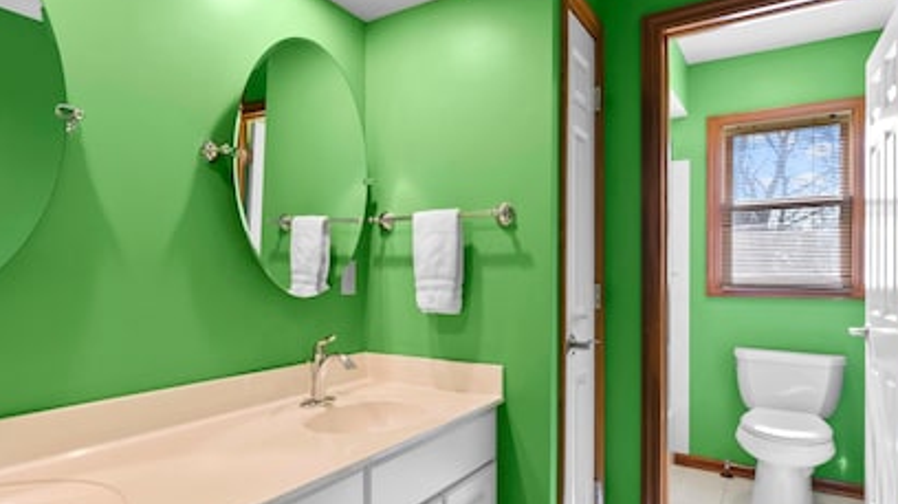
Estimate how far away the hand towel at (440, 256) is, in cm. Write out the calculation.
Edges: (439, 208), (438, 315)
Real size ≈ 34.2 cm
Size in pixels = √((439 − 438)² + (315 − 208)²) = 107 px
Focal length ≈ 570 px
Depth = focal length × real size / size in pixels = 570 × 34.2 / 107 = 182.2 cm
